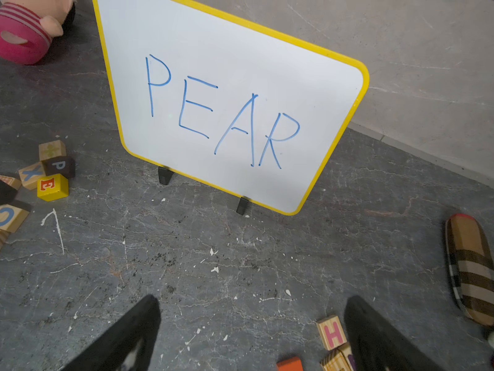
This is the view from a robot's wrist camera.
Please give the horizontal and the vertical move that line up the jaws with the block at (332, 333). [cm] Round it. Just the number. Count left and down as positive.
(-10, 20)
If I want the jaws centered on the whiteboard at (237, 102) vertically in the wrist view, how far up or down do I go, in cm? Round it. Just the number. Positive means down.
-6
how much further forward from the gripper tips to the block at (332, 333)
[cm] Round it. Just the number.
11
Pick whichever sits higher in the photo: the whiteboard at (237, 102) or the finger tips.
the whiteboard at (237, 102)
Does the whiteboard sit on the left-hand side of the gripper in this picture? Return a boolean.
true
